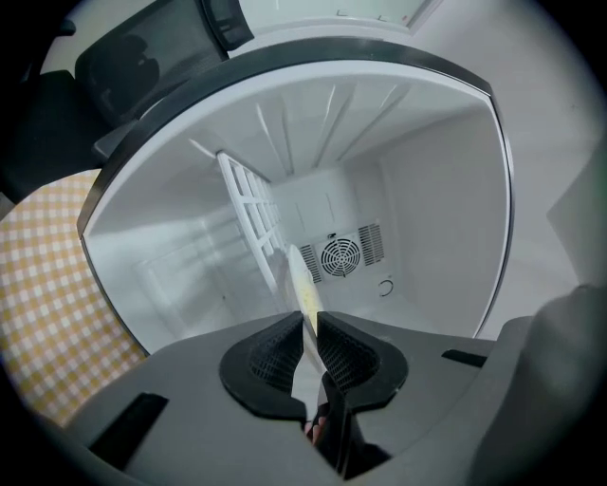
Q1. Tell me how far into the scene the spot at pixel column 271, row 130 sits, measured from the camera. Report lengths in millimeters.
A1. 78 millimeters

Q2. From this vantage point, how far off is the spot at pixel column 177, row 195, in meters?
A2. 0.109 meters

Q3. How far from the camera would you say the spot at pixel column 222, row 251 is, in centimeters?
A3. 26.8 centimeters

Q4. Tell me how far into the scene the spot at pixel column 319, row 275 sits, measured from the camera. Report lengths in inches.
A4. 11.7 inches

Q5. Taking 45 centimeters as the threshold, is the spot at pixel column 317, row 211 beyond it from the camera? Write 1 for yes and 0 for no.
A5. 0

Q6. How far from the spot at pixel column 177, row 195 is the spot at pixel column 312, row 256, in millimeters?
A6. 235 millimeters

